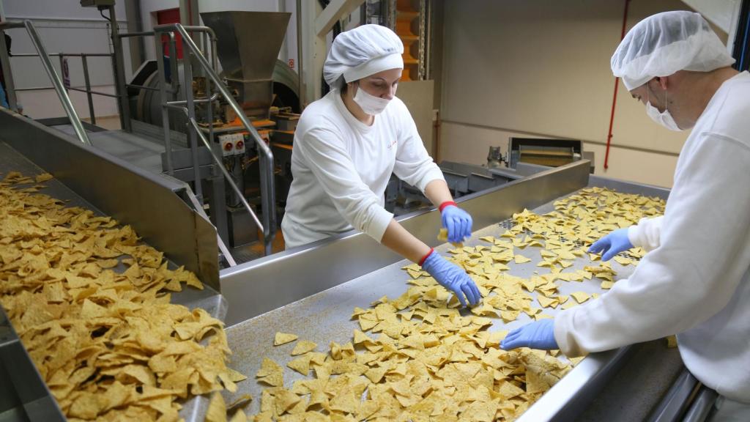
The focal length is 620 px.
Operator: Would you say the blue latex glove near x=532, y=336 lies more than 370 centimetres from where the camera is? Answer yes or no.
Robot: no
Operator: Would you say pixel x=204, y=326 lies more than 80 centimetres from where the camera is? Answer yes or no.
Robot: yes
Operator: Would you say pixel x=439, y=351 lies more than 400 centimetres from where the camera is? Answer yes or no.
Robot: no
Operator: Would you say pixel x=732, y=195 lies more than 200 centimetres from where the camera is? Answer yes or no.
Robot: no
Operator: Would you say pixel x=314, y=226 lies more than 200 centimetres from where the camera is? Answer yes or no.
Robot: yes
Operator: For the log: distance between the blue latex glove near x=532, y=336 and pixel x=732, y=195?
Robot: The straight-line distance between the blue latex glove near x=532, y=336 and pixel x=732, y=195 is 630 millimetres.
